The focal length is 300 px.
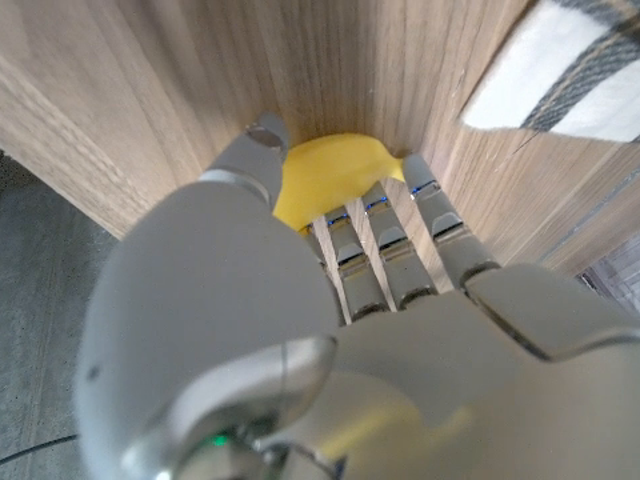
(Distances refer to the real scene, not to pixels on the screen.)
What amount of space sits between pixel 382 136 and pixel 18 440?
3.556ft

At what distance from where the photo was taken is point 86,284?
93.7 centimetres

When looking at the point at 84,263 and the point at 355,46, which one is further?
the point at 84,263

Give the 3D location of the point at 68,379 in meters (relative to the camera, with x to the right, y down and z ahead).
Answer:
(-0.656, 0.337, 0.812)

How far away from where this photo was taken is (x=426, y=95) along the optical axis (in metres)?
0.153

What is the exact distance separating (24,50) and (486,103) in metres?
0.196

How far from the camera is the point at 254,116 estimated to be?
0.137 metres

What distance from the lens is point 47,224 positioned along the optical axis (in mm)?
1051

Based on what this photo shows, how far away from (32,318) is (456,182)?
3.846 feet

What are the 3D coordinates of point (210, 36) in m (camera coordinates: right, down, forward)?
(-0.038, -0.066, 0.109)

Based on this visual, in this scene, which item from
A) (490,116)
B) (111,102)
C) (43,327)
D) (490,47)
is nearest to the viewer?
(111,102)

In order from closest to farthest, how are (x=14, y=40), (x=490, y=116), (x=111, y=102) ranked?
(x=14, y=40) → (x=111, y=102) → (x=490, y=116)

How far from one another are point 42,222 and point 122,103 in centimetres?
126.9

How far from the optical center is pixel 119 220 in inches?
6.53

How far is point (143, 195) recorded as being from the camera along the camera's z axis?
15.7cm

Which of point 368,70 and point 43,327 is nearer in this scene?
point 368,70

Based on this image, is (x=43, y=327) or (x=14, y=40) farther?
(x=43, y=327)

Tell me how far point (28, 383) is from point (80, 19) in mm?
1072

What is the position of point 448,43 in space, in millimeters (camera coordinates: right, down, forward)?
(59, -82, 134)

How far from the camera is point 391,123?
0.530 ft

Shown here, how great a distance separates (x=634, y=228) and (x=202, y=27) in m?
0.746

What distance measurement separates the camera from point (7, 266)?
0.985m

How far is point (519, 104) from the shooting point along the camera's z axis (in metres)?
0.170
